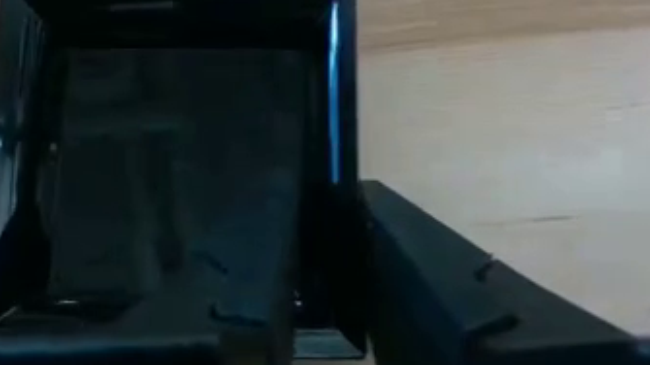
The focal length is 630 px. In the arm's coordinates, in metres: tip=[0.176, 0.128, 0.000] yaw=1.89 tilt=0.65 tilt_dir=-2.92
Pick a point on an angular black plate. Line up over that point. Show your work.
Angular black plate: pixel (173, 90)
Where the gripper would land: (329, 204)
Gap right in the picture ≈ -0.028 m
Gap up in the picture ≈ 0.021 m
Picture right, in the arm's axes = (cos(yaw), sin(yaw)) = (cos(1.89), sin(1.89)) = (-0.314, 0.949)
Picture up, in the arm's axes = (-sin(yaw), cos(yaw)) = (-0.949, -0.314)
Move = gap right * picture right + gap up * picture up = -0.028 * (-0.314, 0.949) + 0.021 * (-0.949, -0.314) = (-0.011, -0.033) m
Target = tip + move = (0.176, 0.128) + (-0.011, -0.033) = (0.165, 0.095) m
Distance to move = sqrt((-0.011)^2 + (-0.033)^2) = 0.035 m
Lined up already (within 0.02 m)? 0.035 >= 0.02, so no
